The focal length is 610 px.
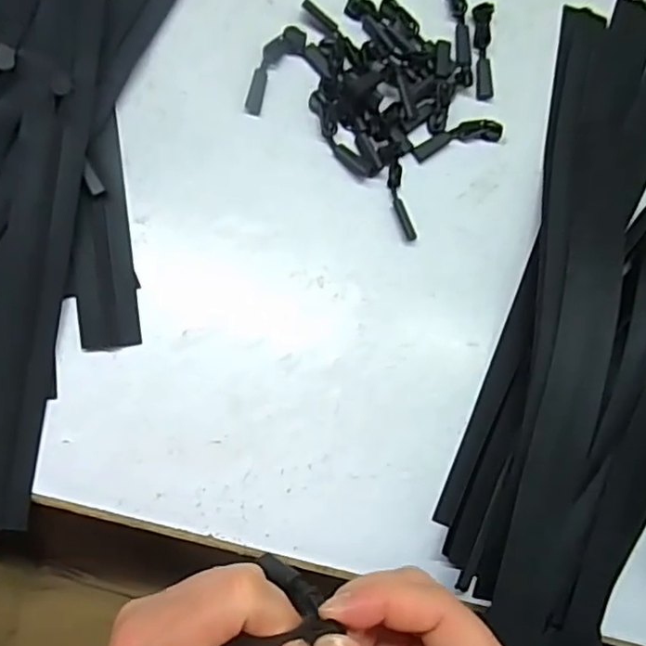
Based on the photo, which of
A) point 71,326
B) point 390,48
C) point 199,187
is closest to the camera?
point 71,326

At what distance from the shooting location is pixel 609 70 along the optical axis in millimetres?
418

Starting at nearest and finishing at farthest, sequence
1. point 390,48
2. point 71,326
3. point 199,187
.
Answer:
point 71,326 < point 199,187 < point 390,48

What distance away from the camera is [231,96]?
0.36m

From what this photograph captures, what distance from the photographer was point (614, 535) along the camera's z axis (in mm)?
339

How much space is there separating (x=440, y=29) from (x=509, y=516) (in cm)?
28.7

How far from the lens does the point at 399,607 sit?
209mm

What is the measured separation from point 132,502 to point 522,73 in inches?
13.48

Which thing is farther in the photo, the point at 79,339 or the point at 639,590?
the point at 639,590

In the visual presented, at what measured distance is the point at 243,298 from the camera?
342mm

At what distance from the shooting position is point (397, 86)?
37.8 centimetres

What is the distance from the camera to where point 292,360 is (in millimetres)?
339

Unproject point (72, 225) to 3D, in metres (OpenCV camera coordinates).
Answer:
(-0.129, -0.049, 0.320)

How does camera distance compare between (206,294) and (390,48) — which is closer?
(206,294)

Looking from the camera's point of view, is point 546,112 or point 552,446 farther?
point 546,112

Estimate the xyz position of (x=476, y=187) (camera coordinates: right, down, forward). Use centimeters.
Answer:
(9.0, -7.7, 38.6)

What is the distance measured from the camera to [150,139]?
0.35 m

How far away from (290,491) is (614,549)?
18.6cm

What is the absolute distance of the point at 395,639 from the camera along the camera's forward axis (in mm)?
234

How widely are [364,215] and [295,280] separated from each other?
56 mm

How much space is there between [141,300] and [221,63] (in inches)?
5.62

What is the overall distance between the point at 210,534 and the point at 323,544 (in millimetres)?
61

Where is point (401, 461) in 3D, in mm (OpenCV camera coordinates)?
(43, 79, 341)
